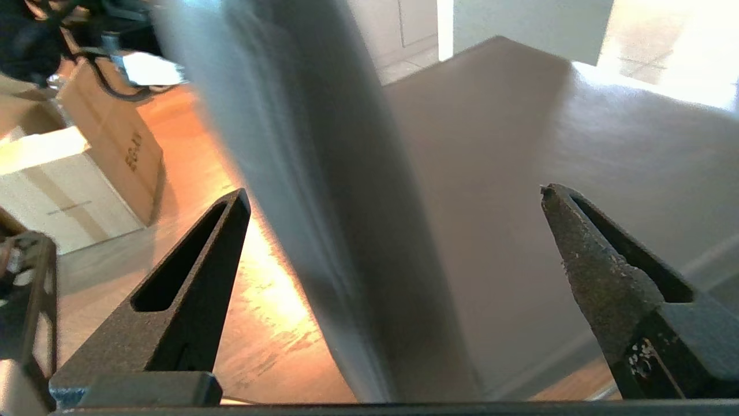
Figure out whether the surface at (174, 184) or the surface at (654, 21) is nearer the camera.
The surface at (174, 184)
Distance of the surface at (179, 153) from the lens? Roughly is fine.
Roughly 1.5 m
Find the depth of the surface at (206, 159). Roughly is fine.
Roughly 1.5 m
